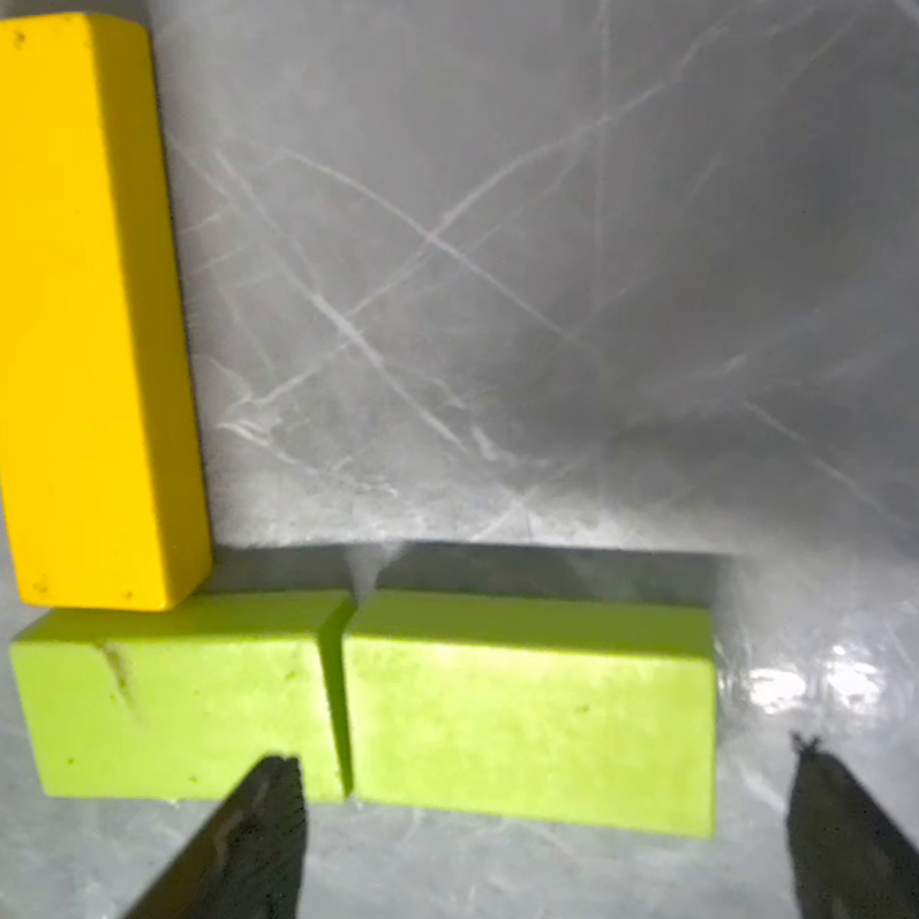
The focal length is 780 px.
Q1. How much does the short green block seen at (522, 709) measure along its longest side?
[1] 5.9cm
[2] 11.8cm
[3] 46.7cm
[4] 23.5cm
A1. [1] 5.9cm

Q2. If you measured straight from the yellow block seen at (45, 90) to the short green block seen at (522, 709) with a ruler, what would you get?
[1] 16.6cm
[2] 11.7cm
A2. [2] 11.7cm

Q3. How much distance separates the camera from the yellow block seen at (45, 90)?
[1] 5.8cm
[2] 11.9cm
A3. [2] 11.9cm

